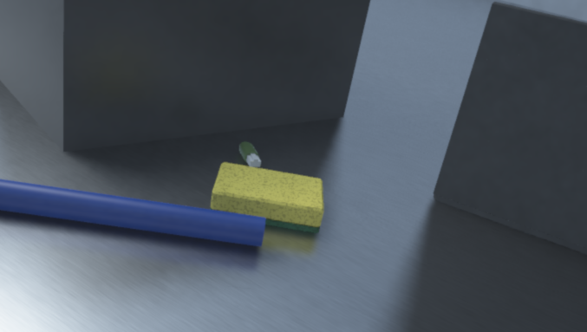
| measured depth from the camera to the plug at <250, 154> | 62.8 cm |
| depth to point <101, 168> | 56.2 cm |
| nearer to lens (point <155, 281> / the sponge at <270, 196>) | point <155, 281> |
